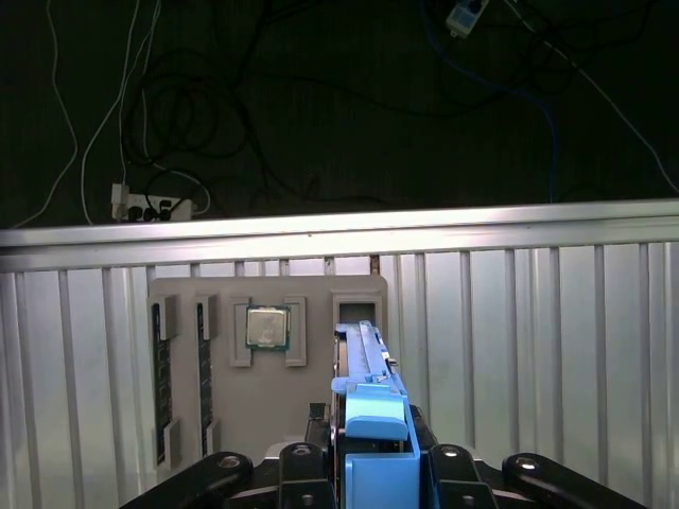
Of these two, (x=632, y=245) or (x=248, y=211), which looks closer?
(x=632, y=245)

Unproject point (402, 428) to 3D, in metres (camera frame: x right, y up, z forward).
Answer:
(0.018, -0.049, 0.120)

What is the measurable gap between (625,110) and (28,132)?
174.6cm

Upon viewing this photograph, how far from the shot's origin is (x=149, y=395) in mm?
378

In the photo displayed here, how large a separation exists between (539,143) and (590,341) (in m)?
0.997

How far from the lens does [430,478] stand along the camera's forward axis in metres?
0.106

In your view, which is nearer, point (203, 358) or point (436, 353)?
point (203, 358)

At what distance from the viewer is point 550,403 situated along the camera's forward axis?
1.238ft

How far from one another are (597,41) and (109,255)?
1402 millimetres

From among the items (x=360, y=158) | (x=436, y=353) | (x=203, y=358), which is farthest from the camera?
(x=360, y=158)

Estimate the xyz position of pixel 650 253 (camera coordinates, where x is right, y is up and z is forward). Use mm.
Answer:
(279, 6, 372)

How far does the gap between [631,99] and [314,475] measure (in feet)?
4.896

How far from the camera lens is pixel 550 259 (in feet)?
1.222

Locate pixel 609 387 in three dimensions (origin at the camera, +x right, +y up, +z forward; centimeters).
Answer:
(24.5, -11.6, 37.7)

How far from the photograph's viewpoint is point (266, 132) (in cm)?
120.4

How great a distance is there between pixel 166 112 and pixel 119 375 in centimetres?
102.9

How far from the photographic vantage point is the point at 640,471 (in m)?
0.380

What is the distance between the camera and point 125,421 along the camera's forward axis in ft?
1.242

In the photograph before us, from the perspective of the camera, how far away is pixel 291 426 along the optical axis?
0.367 m

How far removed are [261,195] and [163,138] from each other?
0.329 metres

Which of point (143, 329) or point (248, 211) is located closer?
point (143, 329)

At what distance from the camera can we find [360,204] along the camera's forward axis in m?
1.215

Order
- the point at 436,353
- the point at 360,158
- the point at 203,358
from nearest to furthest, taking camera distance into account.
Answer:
1. the point at 203,358
2. the point at 436,353
3. the point at 360,158
